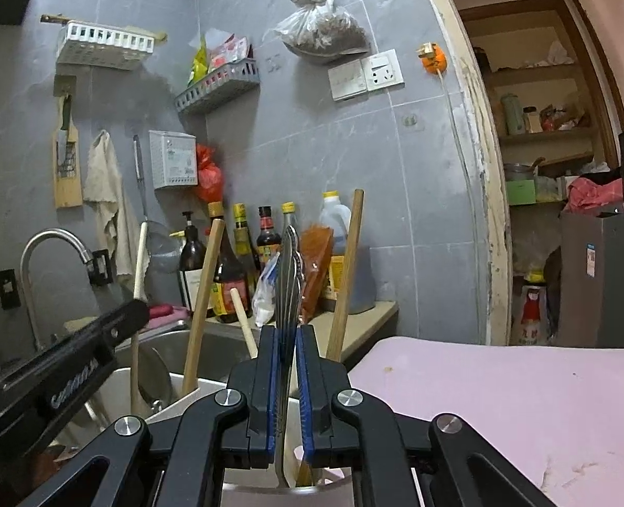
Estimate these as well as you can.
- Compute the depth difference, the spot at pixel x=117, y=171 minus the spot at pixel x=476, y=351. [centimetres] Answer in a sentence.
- The distance from the camera to the spot at pixel x=117, y=171 minus the distance to the spot at pixel x=476, y=351 comes out to 26.5 cm.
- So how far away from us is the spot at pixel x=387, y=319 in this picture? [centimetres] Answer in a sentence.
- The estimated depth of the spot at pixel x=387, y=319 from the camera is 64.1 cm.
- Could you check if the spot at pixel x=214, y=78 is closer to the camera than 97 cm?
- Yes.
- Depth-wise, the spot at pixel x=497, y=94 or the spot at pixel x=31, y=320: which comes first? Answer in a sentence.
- Measured from the camera, the closer of the spot at pixel x=497, y=94 and the spot at pixel x=31, y=320 is the spot at pixel x=31, y=320.
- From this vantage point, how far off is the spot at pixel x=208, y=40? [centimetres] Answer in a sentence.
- In this image, the depth of the spot at pixel x=208, y=40 is roughly 85.8 cm.
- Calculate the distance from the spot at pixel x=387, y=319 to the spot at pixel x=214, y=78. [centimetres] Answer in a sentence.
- The distance of the spot at pixel x=387, y=319 from the spot at pixel x=214, y=78 is about 72.5 cm.
